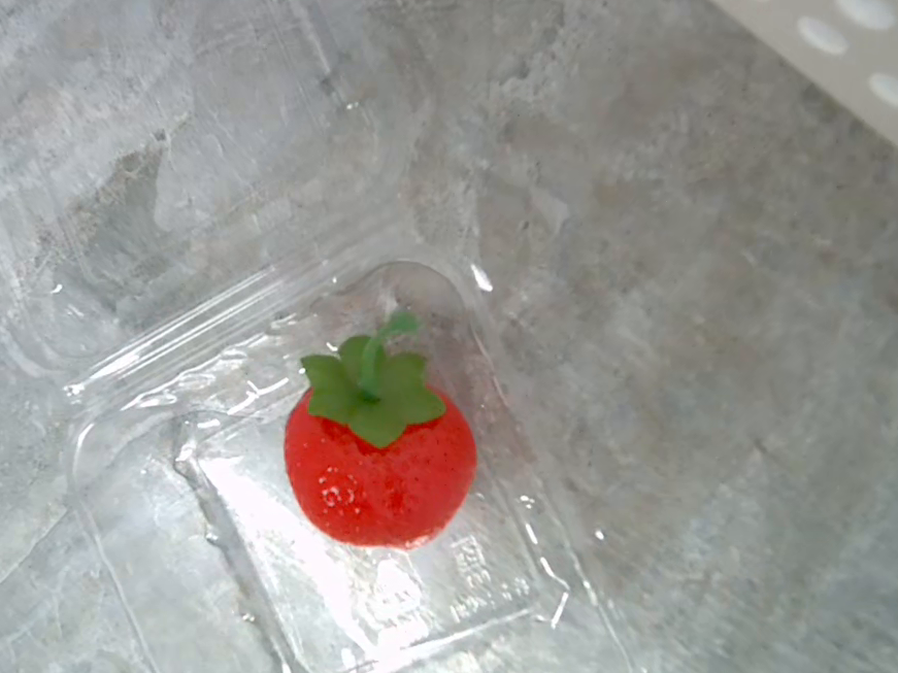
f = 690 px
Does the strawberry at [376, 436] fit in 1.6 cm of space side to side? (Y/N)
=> N.
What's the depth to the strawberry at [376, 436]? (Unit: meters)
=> 0.138 m.
